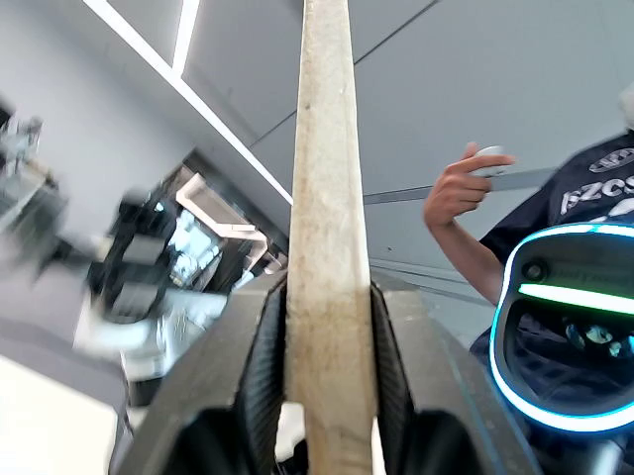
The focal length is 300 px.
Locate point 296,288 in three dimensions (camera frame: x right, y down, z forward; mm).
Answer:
(-7, 8, 81)

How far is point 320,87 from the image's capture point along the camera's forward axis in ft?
0.365

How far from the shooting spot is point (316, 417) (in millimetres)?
69

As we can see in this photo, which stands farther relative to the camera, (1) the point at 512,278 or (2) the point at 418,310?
(1) the point at 512,278

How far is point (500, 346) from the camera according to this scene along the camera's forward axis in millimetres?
209

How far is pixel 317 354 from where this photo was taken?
0.241 ft

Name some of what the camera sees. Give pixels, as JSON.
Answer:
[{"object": "ceiling light strip", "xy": [205, 110]}]

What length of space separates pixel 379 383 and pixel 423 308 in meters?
0.021

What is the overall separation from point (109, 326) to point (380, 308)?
0.880ft

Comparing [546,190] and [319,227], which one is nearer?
[319,227]

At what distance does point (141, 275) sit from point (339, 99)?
215mm

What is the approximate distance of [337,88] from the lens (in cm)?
11.1

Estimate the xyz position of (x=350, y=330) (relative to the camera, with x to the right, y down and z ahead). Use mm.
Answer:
(7, 18, 75)

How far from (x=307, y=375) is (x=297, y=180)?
5.9 centimetres

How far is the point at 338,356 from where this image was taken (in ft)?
0.239

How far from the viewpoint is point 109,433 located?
1.724 ft

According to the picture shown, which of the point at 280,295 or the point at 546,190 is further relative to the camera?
the point at 546,190

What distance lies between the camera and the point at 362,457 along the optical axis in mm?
66
